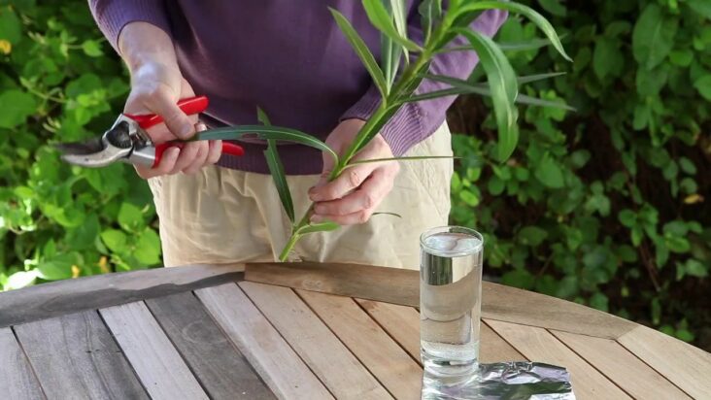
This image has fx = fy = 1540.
Range to the clear glass of water? -> about 148 cm
Does the sweater sleeve at (432, 109) lie beyond 400 cm of the camera? Reply YES or NO. -> NO
Work out how far the pruning shears is from the camera's viewpoint. -> about 163 cm
